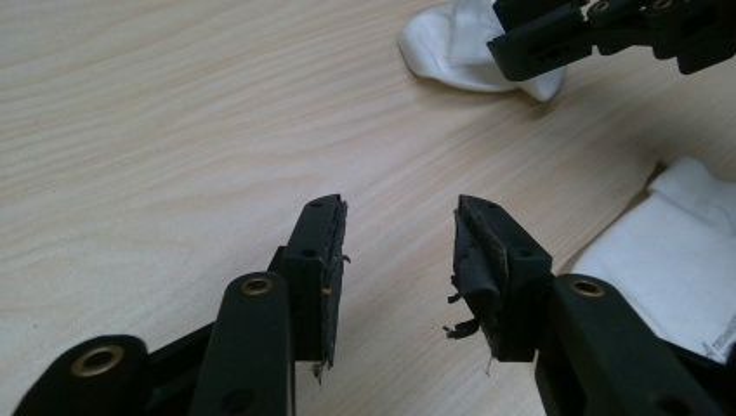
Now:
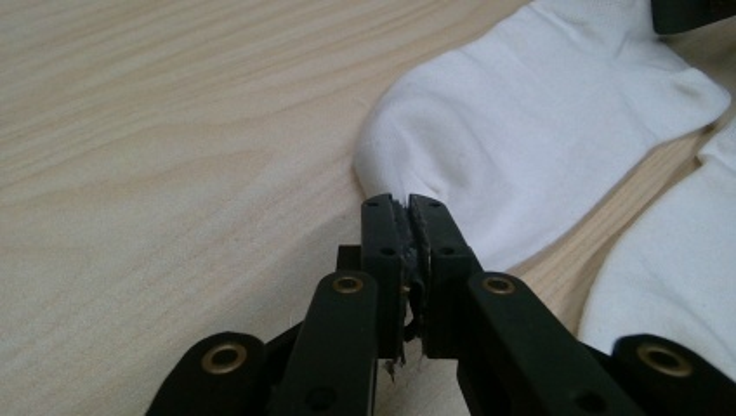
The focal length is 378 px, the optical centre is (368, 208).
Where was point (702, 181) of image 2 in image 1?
[650, 208]
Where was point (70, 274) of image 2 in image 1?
[181, 261]
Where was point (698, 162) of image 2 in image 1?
[647, 193]
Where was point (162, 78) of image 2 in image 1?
[238, 119]
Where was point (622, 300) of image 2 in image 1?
hidden
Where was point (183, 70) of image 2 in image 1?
[253, 112]
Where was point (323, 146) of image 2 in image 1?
[361, 173]
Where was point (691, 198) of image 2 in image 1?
[641, 221]
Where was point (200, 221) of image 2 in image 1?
[272, 226]
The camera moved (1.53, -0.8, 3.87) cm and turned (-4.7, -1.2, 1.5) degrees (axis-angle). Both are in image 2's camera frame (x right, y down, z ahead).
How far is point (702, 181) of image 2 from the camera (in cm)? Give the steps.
Same point in image 1: (650, 208)
Lens distortion: small
With the camera's turn undone = (650, 208) rotated by (4.7, 1.2, -1.5) degrees = (663, 169)
Parallax in x = 663 − 702 = -39 px
Pixels from centre = 663 − 368 = 295 px
Depth = (focal length × move right − pixels from centre × move ahead) ÷ parallax = (378 × 1.53 − 295 × 3.87) ÷ (-39) = (578.34 − 1141.65) ÷ (-39) = -563.31 ÷ (-39) = 14.4 cm
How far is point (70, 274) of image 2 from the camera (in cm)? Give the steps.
Same point in image 1: (181, 261)
Lens distortion: small
With the camera's turn undone = (181, 261) rotated by (4.7, 1.2, -1.5) degrees = (193, 234)
Parallax in x = 193 − 70 = 123 px
Pixels from centre = 193 − 368 = -175 px
Depth = (focal length × move right − pixels from centre × move ahead) ÷ parallax = (378 × 1.53 − (-175) × 3.87) ÷ 123 = (578.34 − (-677.25)) ÷ 123 = 1255.59 ÷ 123 = 10.2 cm
